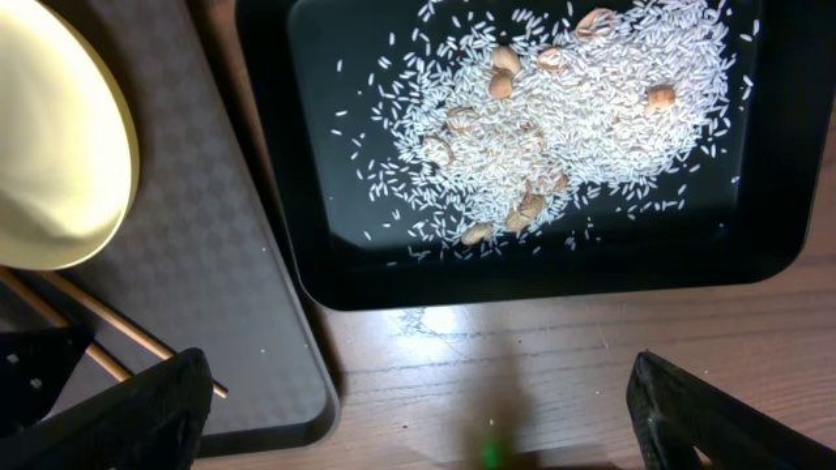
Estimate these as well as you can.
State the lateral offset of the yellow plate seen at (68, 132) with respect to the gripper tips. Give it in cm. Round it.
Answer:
For the fingers to line up with the yellow plate seen at (68, 132), the hand should shift 23cm to the left.
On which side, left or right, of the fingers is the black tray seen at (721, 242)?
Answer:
Measured against the claw, the black tray seen at (721, 242) lies right.
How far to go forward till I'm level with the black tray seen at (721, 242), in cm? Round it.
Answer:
To be level with the black tray seen at (721, 242), the gripper must still advance 16cm.
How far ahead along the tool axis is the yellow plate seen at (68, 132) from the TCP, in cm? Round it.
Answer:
To be level with the yellow plate seen at (68, 132), the gripper must still advance 20cm.
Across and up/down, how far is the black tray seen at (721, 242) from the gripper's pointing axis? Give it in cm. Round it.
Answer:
To line the gripper up with the black tray seen at (721, 242) in its own frame, it should move 18cm to the right and 4cm down.
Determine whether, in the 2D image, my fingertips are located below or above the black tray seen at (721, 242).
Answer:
In the 2D image, the fingertips are below the black tray seen at (721, 242).
